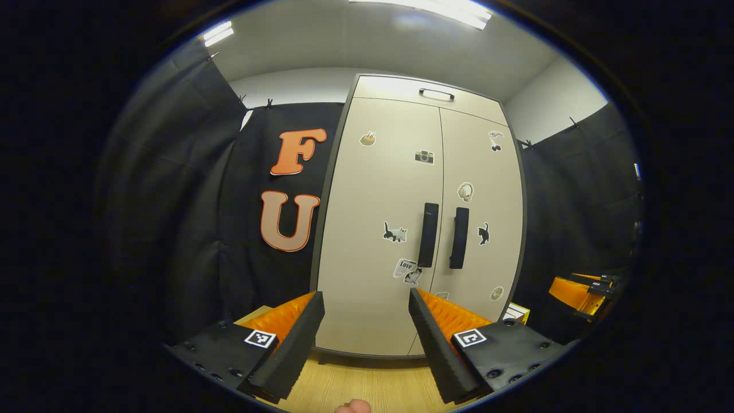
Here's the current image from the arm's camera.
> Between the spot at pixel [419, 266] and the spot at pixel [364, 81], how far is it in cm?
64.1 centimetres
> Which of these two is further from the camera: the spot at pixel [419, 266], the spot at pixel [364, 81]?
the spot at pixel [364, 81]
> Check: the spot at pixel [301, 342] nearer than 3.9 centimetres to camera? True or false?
false
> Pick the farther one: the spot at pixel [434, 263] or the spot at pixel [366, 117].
the spot at pixel [366, 117]
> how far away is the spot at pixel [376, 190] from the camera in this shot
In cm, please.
40.0 centimetres
